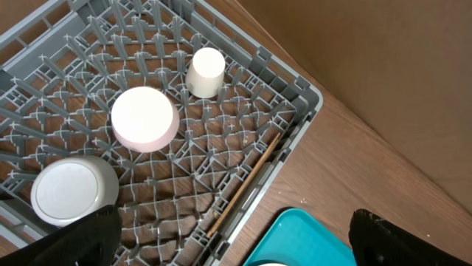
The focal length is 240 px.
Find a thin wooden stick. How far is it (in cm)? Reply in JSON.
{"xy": [271, 147], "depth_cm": 50.8}
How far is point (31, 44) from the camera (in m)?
0.423
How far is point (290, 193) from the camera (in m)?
0.521
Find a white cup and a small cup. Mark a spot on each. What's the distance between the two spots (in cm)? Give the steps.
White cup: at (144, 113), depth ~ 40.1 cm
Small cup: at (205, 73), depth ~ 41.8 cm
Offset across the image ~ 12.2 cm
Depth offset = 41.8 - 40.1 = 1.7 cm
Straight-line distance = sqrt(offset across the image**2 + depth offset**2) = sqrt(12.2**2 + 1.7**2) = 12.3 cm
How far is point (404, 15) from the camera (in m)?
0.358
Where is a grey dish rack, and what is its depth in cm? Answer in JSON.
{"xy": [122, 43], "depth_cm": 47.9}
